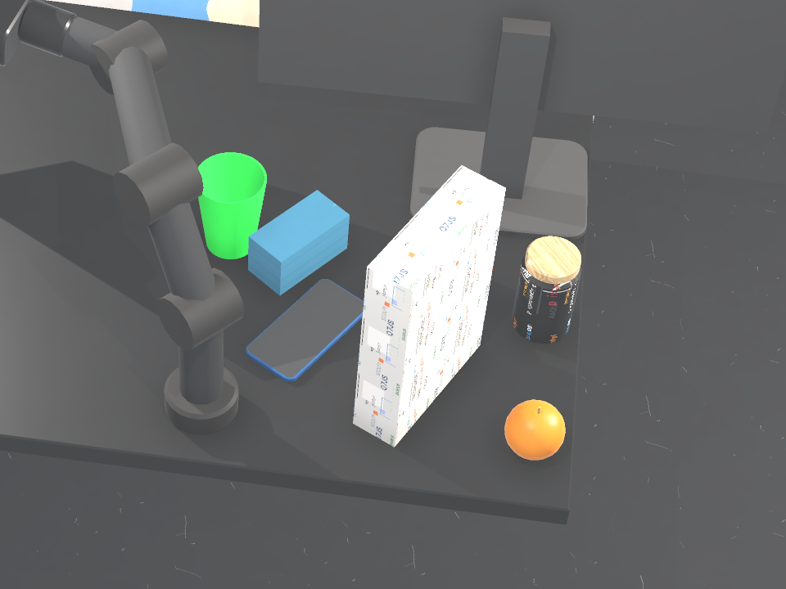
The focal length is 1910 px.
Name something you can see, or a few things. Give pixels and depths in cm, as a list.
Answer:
- box (426, 304): 198.7 cm
- cup (231, 202): 220.7 cm

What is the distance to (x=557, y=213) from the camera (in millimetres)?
2371

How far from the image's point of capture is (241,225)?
2245mm

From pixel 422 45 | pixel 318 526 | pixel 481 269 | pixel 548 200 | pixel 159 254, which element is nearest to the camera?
pixel 159 254

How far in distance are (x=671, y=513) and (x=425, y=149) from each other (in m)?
0.800

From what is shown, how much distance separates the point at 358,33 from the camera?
7.321 ft

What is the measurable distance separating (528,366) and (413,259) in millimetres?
320

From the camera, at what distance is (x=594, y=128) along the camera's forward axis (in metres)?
3.443

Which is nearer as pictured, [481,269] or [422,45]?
[481,269]

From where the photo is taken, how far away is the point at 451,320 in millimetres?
2091

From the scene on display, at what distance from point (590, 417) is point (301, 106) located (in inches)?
32.08

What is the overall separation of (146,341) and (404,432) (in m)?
0.320

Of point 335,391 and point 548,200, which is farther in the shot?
point 548,200

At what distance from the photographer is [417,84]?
228.5 cm

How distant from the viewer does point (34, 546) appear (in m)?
2.788

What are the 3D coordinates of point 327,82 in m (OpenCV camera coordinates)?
(-0.079, -0.255, 2.293)

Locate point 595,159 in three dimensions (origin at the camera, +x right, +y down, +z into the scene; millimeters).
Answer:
(360, -239, 3392)

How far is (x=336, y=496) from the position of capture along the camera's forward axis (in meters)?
2.882
